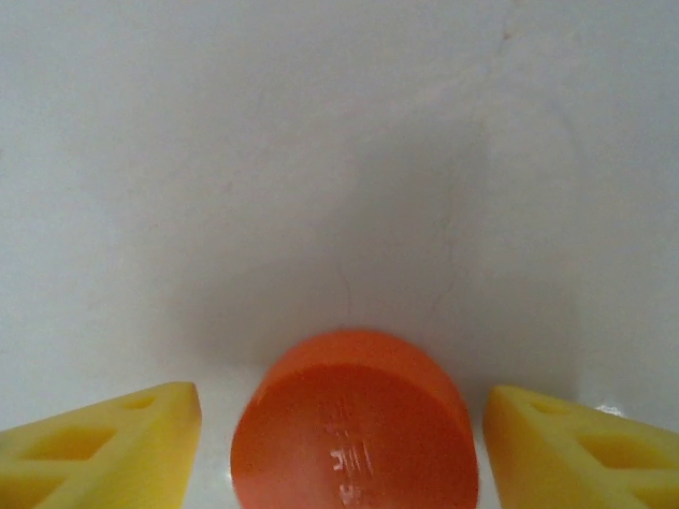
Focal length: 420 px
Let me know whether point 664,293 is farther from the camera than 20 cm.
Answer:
no
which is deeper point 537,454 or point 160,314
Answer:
point 160,314
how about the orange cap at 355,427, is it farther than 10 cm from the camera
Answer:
no
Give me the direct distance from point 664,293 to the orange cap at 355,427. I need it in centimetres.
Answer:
around 6.7 cm
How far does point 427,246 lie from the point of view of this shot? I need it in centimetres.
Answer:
around 9.0 cm
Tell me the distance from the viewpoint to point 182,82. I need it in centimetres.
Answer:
around 9.3 cm
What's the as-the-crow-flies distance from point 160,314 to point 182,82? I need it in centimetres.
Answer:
around 5.5 cm
